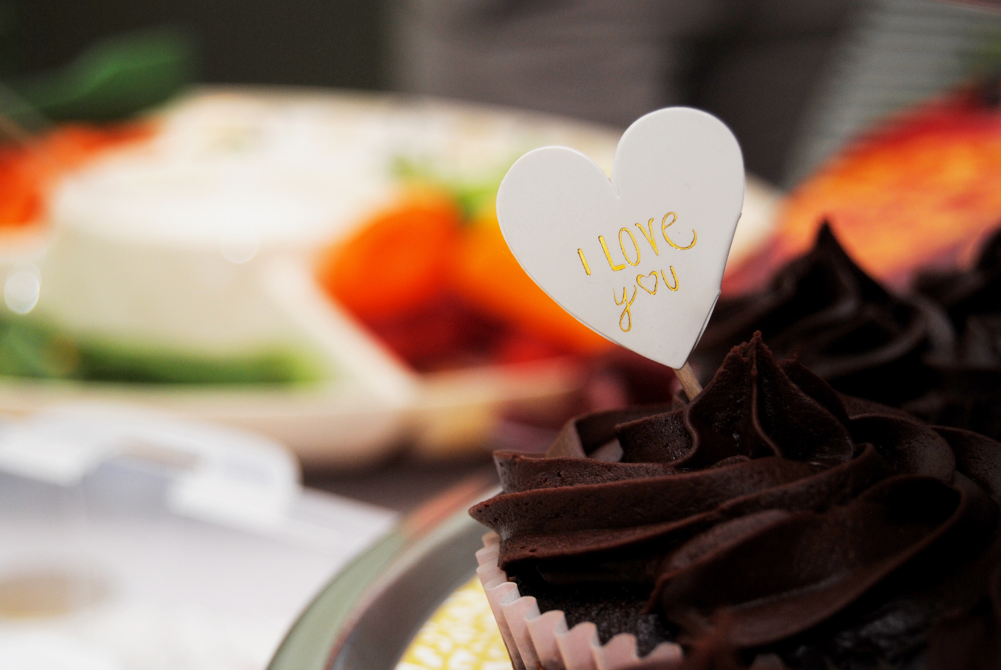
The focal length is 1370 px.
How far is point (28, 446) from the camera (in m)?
0.286
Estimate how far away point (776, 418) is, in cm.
20.6
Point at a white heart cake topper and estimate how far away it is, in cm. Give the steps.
Location: (632, 229)
Endpoints: (536, 281), (742, 169)
Size in pixels = √((742 - 536)² + (281 - 169)²) = 234 px
Physical size ≈ 3.4 cm
Depth = focal length · physical size / size in pixels = 1370 · 3.4 / 234 = 19.9 cm
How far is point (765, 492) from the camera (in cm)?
19.3
